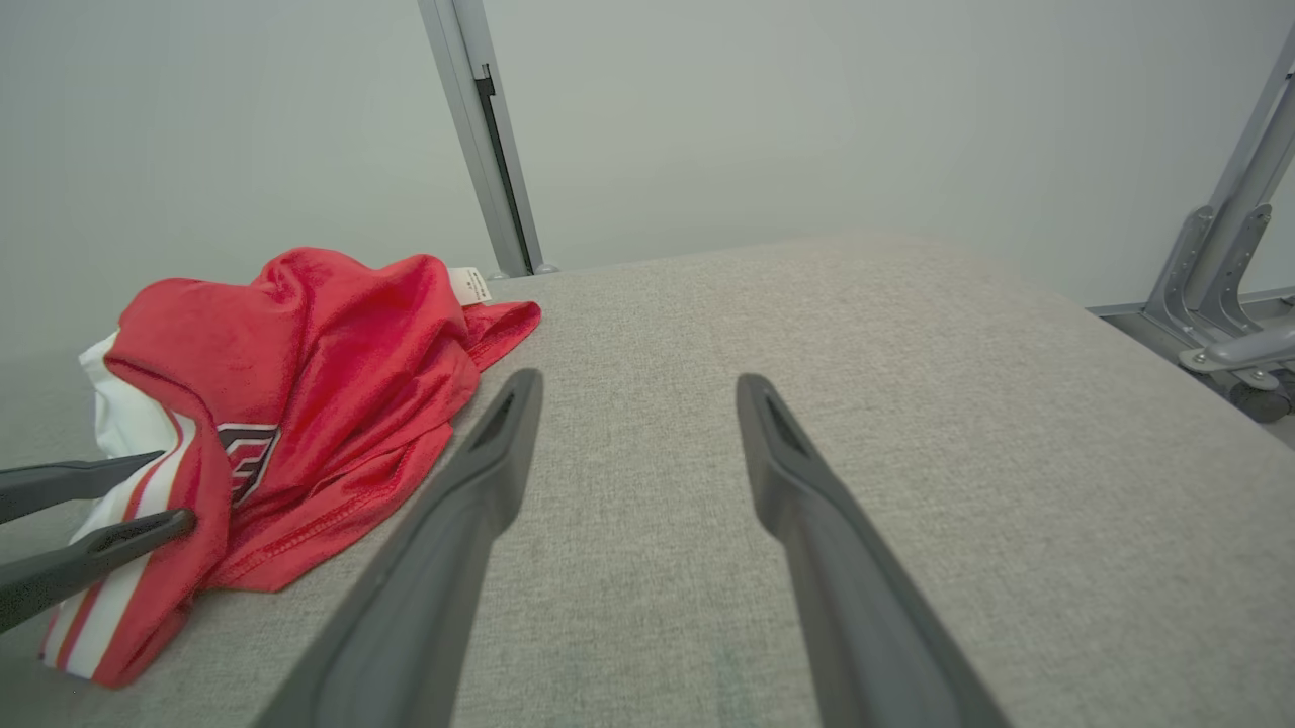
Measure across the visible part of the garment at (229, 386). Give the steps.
True size ≈ 12.5 cm
Opposite edges: (162, 281), (335, 553)
Size in the image = √((335 − 162)² + (553 − 281)²) = 322 px
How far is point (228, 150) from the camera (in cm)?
57.7
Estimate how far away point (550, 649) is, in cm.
15.7
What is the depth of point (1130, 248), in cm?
69.8
